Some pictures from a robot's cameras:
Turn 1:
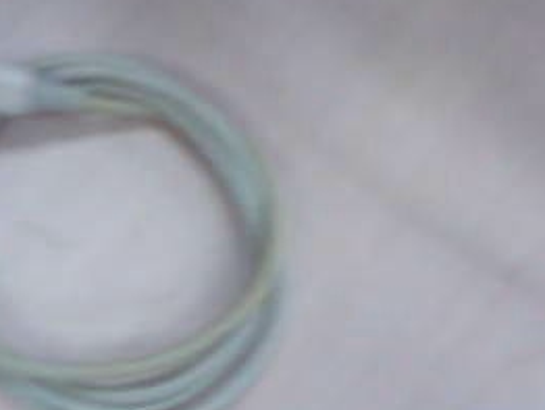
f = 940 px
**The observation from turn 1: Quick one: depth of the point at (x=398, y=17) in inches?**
9.3 inches

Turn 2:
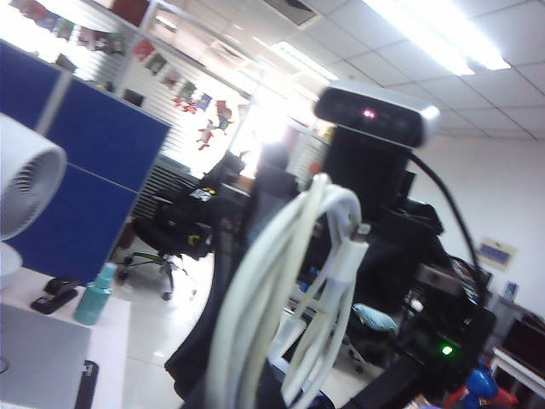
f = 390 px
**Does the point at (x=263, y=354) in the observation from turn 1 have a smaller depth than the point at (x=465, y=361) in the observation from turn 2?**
yes

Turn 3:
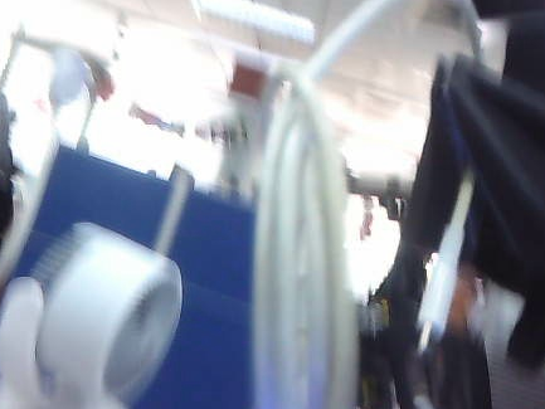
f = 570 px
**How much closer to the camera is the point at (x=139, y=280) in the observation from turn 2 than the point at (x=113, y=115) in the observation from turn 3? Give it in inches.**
49.4 inches

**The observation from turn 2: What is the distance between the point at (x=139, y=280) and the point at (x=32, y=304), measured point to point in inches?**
89.2 inches

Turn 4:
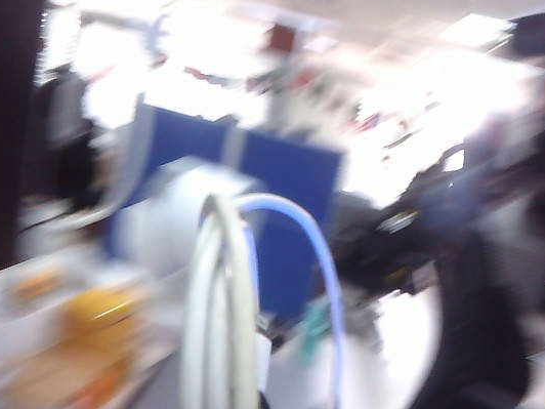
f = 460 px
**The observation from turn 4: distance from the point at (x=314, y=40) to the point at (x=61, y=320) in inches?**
151.1 inches

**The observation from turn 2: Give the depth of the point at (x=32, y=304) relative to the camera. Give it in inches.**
27.5 inches

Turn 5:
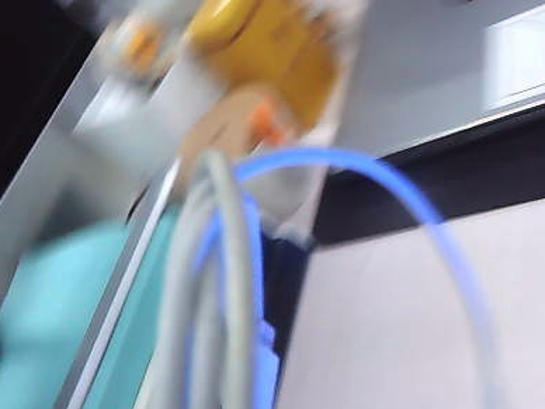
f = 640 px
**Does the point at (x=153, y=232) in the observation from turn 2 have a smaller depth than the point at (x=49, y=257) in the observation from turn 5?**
no

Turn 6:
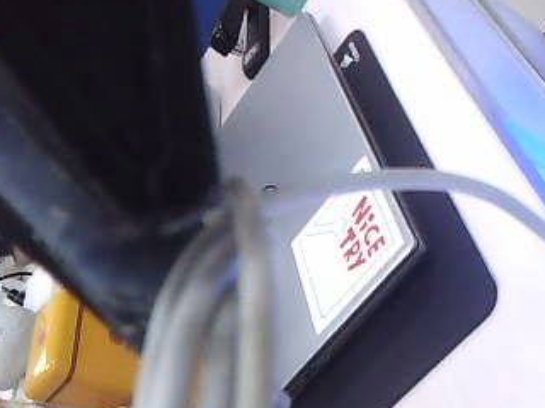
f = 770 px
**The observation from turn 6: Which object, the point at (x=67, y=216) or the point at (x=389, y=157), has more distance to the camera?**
the point at (x=389, y=157)

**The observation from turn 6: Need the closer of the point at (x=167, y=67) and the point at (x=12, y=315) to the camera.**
the point at (x=167, y=67)

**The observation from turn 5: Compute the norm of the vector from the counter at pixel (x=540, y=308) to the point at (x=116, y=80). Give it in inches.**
15.1 inches

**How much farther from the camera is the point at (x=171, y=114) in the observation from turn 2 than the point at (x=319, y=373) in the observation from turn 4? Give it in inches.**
131.0 inches

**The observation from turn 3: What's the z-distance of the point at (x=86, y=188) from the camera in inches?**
96.0 inches

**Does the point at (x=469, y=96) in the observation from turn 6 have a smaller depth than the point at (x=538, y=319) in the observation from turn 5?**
no

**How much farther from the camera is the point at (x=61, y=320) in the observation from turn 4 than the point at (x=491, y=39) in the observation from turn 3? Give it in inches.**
12.4 inches

